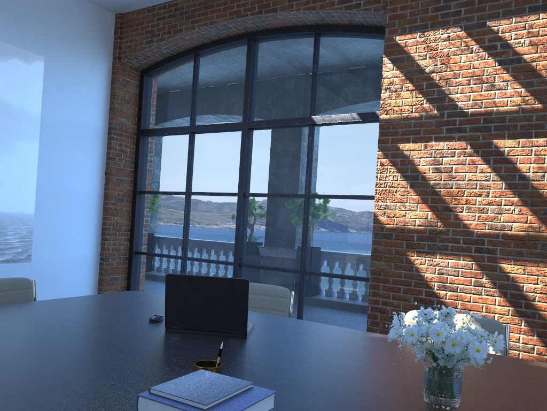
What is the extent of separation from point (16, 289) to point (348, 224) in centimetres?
315

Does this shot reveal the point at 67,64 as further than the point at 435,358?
Yes

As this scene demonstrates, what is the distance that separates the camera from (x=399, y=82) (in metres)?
4.23

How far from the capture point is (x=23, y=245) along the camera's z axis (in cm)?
534

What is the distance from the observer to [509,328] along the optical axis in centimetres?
248

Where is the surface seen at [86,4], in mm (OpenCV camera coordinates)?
(-2317, -2730, 5874)

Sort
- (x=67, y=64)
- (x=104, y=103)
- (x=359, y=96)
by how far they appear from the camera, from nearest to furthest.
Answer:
1. (x=359, y=96)
2. (x=67, y=64)
3. (x=104, y=103)

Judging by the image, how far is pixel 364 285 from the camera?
15.9ft

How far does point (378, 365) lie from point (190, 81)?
16.8 ft

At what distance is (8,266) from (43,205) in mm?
782

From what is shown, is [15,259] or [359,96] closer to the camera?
[359,96]

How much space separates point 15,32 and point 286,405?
17.6ft

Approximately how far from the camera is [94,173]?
610 centimetres

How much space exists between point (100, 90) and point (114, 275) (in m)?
2.42

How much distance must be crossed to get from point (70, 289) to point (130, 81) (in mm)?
2840

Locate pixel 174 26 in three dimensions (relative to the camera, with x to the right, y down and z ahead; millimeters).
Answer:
(-1199, -2390, 5726)

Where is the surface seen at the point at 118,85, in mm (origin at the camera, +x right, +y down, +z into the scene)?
(-2039, -1817, 6220)

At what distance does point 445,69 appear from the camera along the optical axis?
4029 millimetres

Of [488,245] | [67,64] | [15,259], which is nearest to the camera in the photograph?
[488,245]

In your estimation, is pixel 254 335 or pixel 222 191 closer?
pixel 254 335

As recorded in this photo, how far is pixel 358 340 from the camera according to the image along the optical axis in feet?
7.53

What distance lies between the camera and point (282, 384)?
159 centimetres

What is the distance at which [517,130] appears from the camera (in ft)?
12.2
